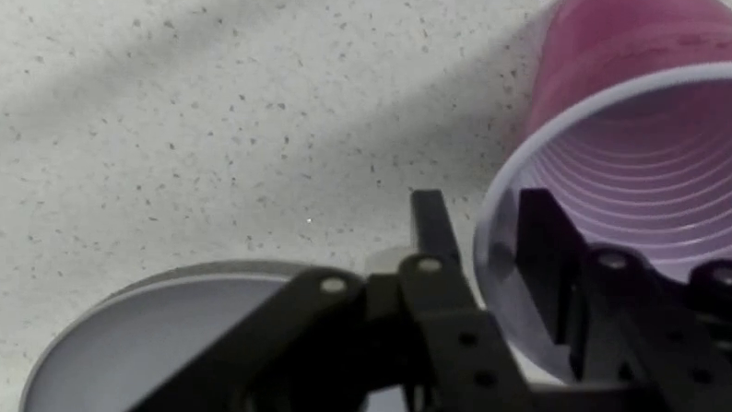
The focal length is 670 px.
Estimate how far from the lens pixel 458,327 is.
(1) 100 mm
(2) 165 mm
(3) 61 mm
(1) 100 mm
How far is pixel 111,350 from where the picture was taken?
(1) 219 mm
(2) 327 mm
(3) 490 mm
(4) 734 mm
(2) 327 mm
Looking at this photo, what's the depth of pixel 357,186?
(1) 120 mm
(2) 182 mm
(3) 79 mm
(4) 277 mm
(4) 277 mm
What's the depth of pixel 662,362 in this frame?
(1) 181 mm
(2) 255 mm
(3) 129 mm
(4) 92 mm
(4) 92 mm
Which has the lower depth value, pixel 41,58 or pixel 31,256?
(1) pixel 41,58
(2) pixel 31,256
(1) pixel 41,58
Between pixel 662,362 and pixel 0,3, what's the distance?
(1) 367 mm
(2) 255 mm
(2) 255 mm
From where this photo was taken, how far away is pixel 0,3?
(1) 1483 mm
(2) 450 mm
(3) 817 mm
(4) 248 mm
(4) 248 mm
